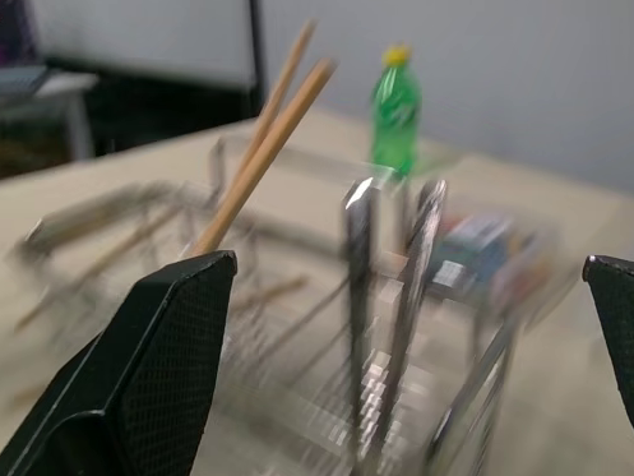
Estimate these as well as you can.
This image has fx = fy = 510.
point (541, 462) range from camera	27.2 centimetres
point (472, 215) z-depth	54.6 centimetres
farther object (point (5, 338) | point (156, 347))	Point (5, 338)
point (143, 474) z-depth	6.3 centimetres
